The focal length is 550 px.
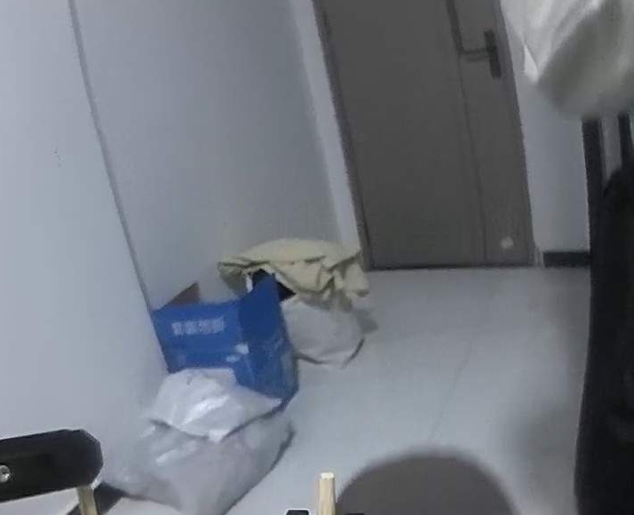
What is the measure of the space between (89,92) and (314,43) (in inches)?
55.80

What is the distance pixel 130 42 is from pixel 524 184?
1739 millimetres

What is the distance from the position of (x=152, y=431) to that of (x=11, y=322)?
49.2 centimetres

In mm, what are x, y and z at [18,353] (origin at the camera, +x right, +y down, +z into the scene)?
(-677, 185, 1097)

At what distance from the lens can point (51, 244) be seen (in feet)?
4.00

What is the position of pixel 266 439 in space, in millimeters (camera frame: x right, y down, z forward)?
(-125, 445, 1291)

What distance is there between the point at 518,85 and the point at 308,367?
60.18 inches

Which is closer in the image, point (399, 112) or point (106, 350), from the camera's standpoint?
point (106, 350)

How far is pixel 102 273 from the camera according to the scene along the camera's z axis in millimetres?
1363

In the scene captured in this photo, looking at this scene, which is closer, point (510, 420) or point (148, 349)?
point (510, 420)

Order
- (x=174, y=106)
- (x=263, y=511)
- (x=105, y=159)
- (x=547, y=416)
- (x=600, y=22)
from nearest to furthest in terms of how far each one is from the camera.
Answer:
(x=600, y=22)
(x=263, y=511)
(x=547, y=416)
(x=105, y=159)
(x=174, y=106)

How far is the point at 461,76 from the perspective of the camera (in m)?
2.34

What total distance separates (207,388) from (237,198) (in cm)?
81.2

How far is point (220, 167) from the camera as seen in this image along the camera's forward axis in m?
1.90

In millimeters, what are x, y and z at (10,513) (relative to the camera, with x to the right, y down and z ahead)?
(-707, 537, 998)

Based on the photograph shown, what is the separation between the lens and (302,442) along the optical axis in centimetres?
138.4

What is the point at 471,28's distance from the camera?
7.370 feet

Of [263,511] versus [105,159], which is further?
[105,159]

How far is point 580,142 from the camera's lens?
218.5 centimetres

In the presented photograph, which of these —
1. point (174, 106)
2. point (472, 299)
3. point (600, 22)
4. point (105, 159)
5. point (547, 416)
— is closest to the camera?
point (600, 22)

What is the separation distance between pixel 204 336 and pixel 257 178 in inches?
33.00

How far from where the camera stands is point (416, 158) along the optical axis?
8.385 ft

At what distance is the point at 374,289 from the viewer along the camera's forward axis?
247.4 cm
